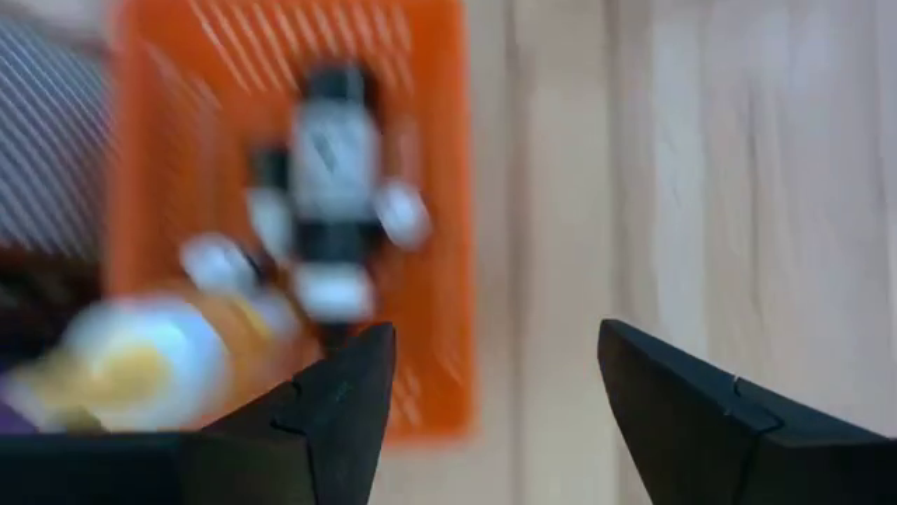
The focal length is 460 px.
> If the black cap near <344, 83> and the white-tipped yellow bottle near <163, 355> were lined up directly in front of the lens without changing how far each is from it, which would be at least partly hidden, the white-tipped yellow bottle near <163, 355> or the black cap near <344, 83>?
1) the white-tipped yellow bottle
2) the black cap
2
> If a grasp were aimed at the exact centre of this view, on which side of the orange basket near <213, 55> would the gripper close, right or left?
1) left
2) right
2
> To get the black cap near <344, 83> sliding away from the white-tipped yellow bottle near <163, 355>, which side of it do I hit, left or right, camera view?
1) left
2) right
1
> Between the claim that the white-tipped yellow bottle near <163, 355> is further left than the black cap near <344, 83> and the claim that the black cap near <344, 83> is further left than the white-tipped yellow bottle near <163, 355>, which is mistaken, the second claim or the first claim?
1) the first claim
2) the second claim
2
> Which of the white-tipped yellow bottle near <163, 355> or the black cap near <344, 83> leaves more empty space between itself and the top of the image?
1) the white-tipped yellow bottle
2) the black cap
1
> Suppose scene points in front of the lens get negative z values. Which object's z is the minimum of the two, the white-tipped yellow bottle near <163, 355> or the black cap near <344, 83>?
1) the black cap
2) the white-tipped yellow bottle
1
